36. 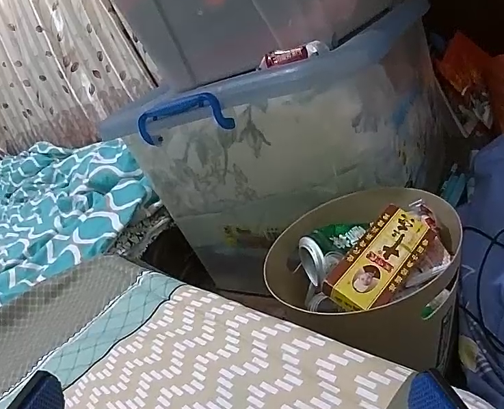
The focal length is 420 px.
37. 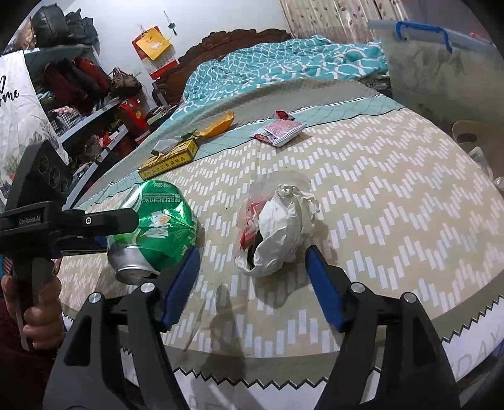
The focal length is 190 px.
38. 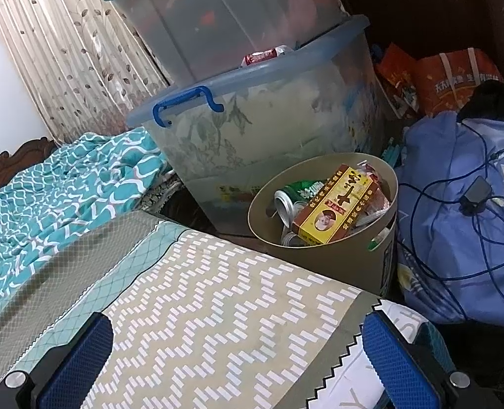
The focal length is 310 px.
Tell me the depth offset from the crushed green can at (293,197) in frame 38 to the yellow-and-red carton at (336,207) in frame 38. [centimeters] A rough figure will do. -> -7cm
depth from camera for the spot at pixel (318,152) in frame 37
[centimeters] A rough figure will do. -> 22cm
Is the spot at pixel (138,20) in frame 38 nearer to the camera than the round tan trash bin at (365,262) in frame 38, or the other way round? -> The round tan trash bin at (365,262) in frame 38
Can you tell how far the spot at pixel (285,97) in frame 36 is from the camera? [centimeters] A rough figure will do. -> 49cm
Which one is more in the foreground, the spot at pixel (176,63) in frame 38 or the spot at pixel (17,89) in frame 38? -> The spot at pixel (176,63) in frame 38
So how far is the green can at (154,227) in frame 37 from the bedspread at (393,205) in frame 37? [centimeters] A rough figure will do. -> 20cm
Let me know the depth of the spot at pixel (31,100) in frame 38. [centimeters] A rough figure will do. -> 204cm
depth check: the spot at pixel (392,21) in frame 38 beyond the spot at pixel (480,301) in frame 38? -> Yes
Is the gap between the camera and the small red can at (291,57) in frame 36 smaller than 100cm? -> Yes
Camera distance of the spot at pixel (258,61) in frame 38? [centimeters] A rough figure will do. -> 45cm
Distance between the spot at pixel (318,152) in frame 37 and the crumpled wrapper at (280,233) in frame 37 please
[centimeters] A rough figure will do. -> 15cm
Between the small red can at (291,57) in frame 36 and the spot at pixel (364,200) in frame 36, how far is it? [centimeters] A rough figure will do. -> 20cm
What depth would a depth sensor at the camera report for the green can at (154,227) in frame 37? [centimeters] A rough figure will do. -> 14cm
